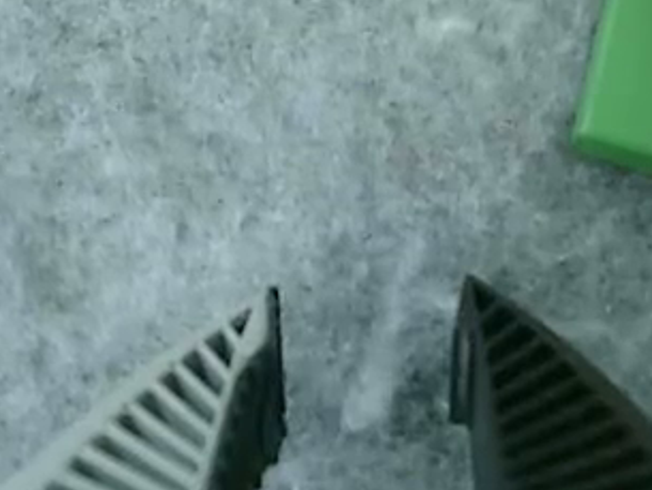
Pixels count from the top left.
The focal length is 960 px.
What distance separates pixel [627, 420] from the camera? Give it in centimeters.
10.3
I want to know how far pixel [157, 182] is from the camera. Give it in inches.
6.1
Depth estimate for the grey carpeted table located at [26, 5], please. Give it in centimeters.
16.2
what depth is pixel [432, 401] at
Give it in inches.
5.8
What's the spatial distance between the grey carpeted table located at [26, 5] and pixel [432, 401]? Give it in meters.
0.093
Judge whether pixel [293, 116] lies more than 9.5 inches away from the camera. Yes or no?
No
